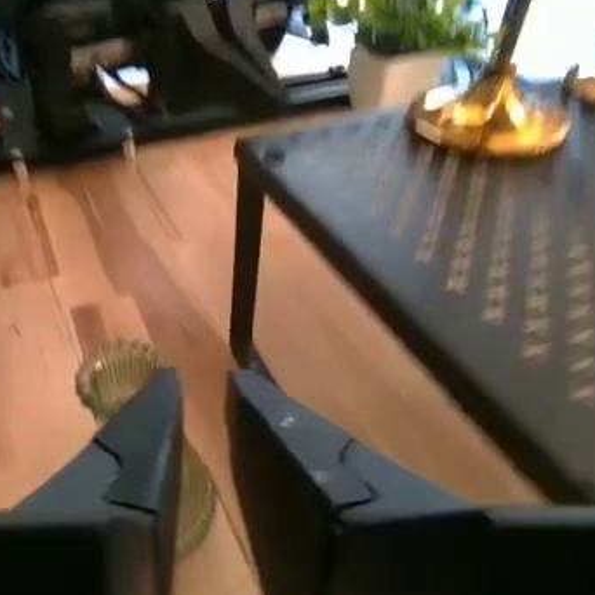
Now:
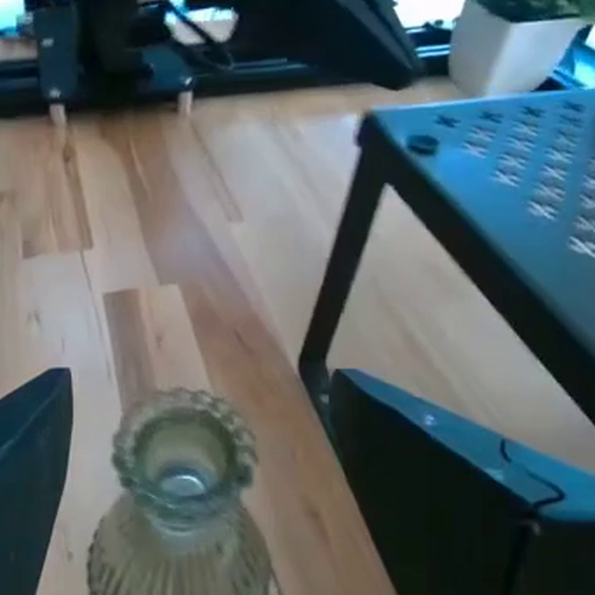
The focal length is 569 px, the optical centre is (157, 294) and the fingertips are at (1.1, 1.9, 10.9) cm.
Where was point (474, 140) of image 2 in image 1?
[313, 152]
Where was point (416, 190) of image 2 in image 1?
[277, 193]
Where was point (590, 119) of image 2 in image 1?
[392, 129]
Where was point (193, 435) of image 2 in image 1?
[129, 377]
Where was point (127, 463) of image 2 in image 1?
[93, 402]
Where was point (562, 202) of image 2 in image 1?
[367, 189]
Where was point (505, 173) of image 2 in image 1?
[334, 173]
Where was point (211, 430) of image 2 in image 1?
[146, 365]
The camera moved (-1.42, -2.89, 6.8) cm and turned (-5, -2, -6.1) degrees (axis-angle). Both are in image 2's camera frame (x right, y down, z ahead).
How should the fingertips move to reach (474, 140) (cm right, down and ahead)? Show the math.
Same point in image 1: (313, 152)
Lens distortion: small
Without the rotation = (313, 152) rotated by (5, 2, 6.1) degrees = (356, 115)
Shift in x = 356 - 474 = -118 px
Pixels from centre = 356 - 157 = 199 px
Depth = (focal length · move right - pixels from centre · move ahead) / shift = (569 · (-1.42) - 199 · 6.8) / (-118) = (-807.98 - 1353.2) / (-118) = -2161.18 / (-118) = 18.3 cm
Right of the camera = (x - centre x) · depth / focal length = (474 - 157) · 18.3 / 569 = 10.2 cm
Down from the camera = (y - centre y) · depth / focal length = (140 - 294) · 18.3 / 569 = -5.0 cm
Offset = (right, down, depth) - fingertips = (10.2, -5.0, 18.3) - (1.1, 1.9, 10.9) = (9.1, -6.9, 7.4) cm
Between the fingers? no
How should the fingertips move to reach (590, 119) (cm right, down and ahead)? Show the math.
Same point in image 1: (392, 129)
Lens distortion: small
Without the rotation = (392, 129) rotated by (5, 2, 6.1) degrees = (442, 99)
Shift in x = 442 - 590 = -148 px
Pixels from centre = 442 - 157 = 285 px
Depth = (focal length · move right - pixels from centre · move ahead) / shift = (569 · (-1.42) - 285 · 6.8) / (-148) = (-807.98 - 1938) / (-148) = -2745.98 / (-148) = 18.6 cm
Right of the camera ≈ 14.4 cm
Down from the camera ≈ -5.8 cm
Offset = (right, down, depth) - fingertips = (14.4, -5.8, 18.6) - (1.1, 1.9, 10.9) = (13.3, -7.7, 7.7) cm
Between the fingers? no
